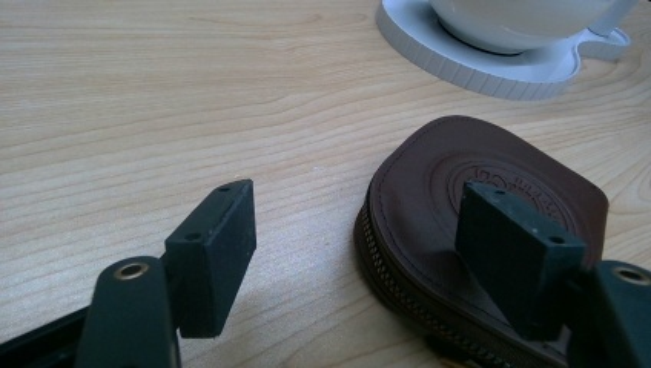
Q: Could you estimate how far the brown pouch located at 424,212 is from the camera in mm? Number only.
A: 118
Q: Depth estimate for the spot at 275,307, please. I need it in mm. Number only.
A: 116
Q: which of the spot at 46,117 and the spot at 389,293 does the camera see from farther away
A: spot at 46,117
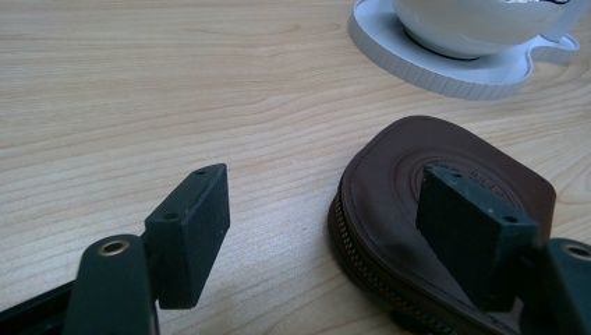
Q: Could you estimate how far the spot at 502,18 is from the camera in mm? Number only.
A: 203
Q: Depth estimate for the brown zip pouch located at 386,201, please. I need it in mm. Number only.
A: 122
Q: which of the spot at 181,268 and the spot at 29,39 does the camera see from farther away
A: spot at 29,39
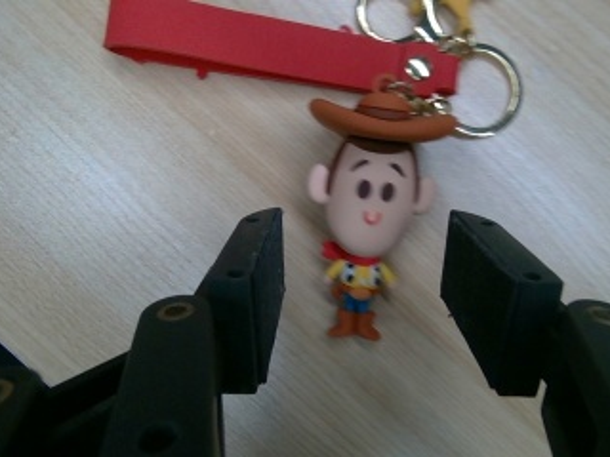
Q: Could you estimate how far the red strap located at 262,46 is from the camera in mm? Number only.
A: 126
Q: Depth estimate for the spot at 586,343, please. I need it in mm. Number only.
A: 59
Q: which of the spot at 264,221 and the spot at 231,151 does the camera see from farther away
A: spot at 231,151
